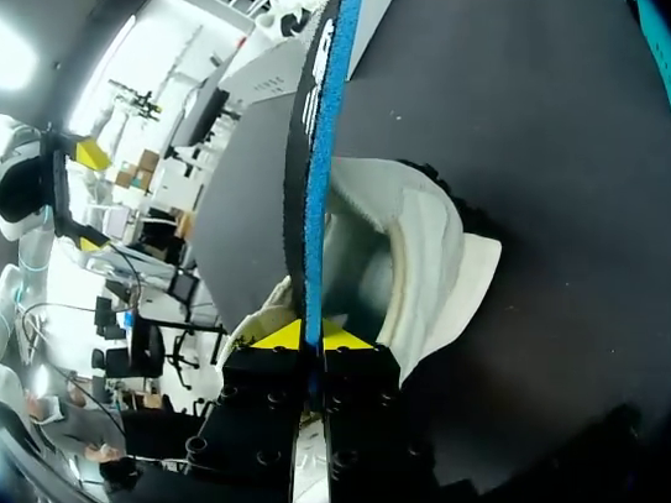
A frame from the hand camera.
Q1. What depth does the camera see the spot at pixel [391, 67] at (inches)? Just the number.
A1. 10.1

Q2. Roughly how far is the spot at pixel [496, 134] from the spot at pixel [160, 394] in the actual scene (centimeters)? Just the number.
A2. 475.1

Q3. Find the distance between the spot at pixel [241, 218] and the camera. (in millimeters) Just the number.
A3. 417

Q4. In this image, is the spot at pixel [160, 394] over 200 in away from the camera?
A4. no

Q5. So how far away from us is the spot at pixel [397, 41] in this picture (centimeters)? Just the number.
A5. 25.6

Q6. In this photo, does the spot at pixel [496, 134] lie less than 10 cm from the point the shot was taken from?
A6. no

